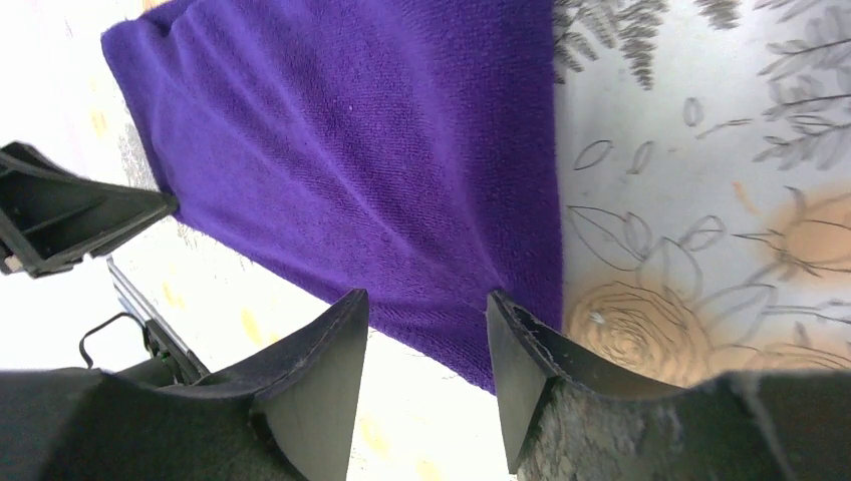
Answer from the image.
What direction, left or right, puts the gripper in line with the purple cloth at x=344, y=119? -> left
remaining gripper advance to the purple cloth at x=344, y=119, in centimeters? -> roughly 7.0 centimeters
